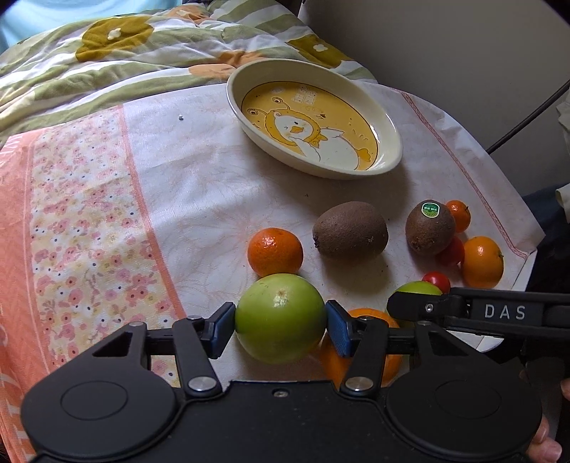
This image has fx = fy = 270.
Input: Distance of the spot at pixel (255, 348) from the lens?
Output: 13.1cm
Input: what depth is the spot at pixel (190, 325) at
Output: 9.9cm
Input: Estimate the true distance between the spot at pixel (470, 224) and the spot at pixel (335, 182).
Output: 22.1cm
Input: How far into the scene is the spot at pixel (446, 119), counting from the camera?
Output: 39.3cm
